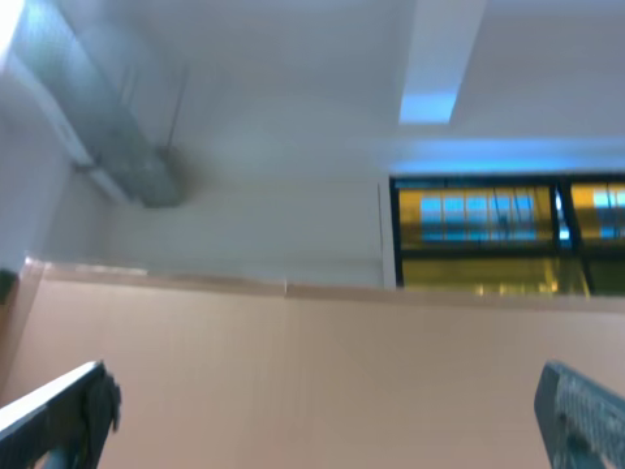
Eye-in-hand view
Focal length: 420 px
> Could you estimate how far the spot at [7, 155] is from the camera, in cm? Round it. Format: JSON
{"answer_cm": 223}
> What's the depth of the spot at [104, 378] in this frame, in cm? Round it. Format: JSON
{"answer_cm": 9}
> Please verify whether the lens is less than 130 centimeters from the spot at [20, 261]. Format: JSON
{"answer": false}
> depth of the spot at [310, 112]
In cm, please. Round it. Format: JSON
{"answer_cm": 262}
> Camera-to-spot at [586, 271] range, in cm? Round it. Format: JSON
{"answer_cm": 258}
